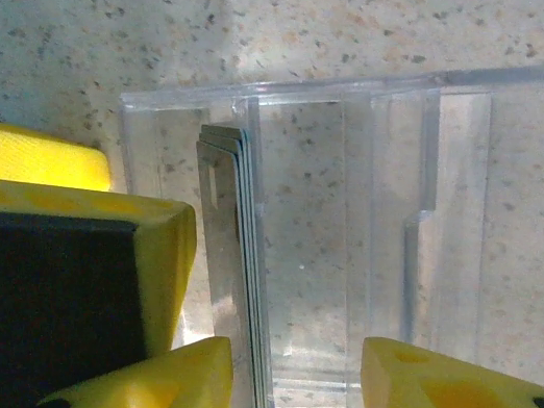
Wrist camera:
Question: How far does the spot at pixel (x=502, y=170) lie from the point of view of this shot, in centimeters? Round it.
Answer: 12 cm

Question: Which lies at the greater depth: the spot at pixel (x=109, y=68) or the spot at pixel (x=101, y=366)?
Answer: the spot at pixel (x=109, y=68)

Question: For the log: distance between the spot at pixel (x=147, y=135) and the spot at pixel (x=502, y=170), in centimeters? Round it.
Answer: 12 cm

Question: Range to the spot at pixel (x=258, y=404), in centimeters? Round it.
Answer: 11 cm

